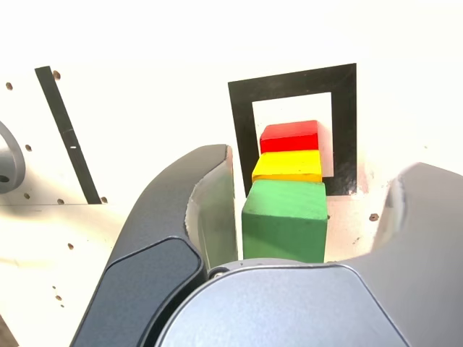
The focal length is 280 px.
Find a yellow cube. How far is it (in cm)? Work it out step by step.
Position in the image: (287, 165)
Edges: (255, 166), (321, 166)
Apparent size = 321 - 255 = 66 px
Actual size ≈ 4.0 cm
Distance = focal length * actual size / apparent size = 280 * 4.0 / 66 = 17.0 cm
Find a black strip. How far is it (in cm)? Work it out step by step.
Position in the image: (67, 133)
Edges: (42, 67), (96, 204)
Apparent size = sqrt((96 - 42)^2 + (204 - 67)^2) = 147 px
Actual size ≈ 14.9 cm
Distance = focal length * actual size / apparent size = 280 * 14.9 / 147 = 28.4 cm
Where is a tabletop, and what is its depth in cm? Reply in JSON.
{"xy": [158, 73], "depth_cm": 24.1}
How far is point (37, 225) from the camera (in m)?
0.36
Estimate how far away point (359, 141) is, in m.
0.22
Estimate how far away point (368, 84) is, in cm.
20.4
